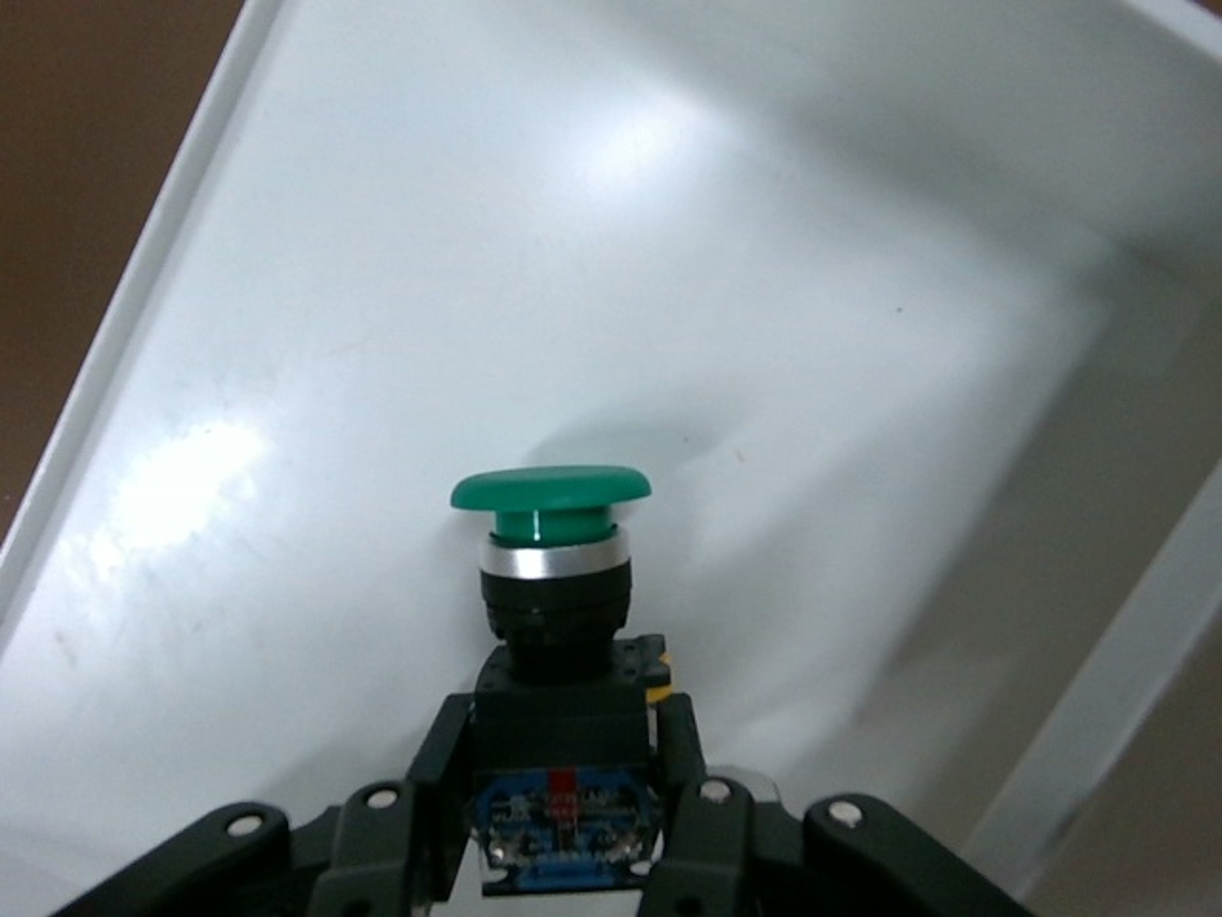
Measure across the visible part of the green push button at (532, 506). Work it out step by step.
True size ≈ 2.9 cm
Edge pixels: (453, 506), (611, 506)
Size in pixels = 611 - 453 = 158 px
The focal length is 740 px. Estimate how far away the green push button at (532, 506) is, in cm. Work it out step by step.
Distance from the camera = focal length * true size / size in pixels = 740 * 2.9 / 158 = 13.6 cm
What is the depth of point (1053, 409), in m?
0.172
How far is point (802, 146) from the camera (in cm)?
16.4
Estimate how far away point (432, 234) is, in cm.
16.6
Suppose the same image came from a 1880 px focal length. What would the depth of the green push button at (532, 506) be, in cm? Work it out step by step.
Distance from the camera = focal length * true size / size in pixels = 1880 * 2.9 / 158 = 34.5 cm
